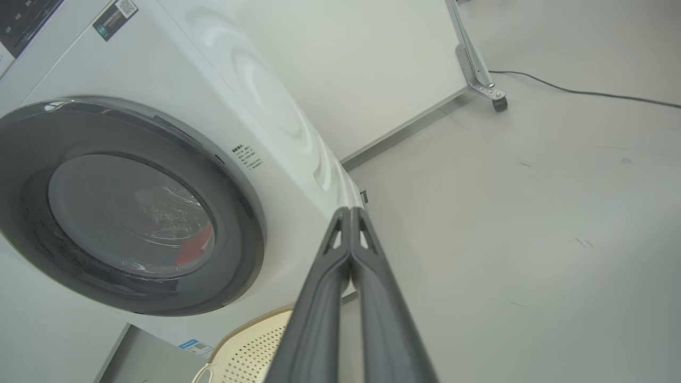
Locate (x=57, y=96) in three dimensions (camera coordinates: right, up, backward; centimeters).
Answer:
(-38.2, 12.7, -34.0)

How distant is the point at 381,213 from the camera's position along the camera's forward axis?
0.779 m

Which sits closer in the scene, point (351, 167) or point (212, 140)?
point (212, 140)

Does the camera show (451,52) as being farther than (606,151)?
Yes

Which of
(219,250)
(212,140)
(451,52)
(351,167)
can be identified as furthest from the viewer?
(351,167)

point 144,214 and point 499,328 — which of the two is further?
point 144,214

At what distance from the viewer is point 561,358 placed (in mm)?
340

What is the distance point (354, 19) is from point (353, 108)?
268 millimetres

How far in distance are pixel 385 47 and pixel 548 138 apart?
1.732ft

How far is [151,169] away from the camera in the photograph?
0.450 m

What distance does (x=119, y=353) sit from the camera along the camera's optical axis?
3.512ft

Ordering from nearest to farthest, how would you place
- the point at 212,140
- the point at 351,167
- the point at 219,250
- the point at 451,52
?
the point at 212,140, the point at 219,250, the point at 451,52, the point at 351,167

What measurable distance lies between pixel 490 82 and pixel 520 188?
0.510m

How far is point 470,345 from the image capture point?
41.4 centimetres

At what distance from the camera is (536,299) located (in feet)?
1.335

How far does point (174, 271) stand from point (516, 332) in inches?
24.31

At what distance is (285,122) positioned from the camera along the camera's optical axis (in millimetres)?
544

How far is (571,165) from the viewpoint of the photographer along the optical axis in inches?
21.13

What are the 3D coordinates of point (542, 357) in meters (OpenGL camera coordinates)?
(0.282, -0.234, -0.352)

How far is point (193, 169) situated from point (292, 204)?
0.161m

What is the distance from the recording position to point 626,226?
400 millimetres

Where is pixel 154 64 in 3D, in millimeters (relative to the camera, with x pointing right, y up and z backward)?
(-240, 162, -336)

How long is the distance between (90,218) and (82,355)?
830 mm
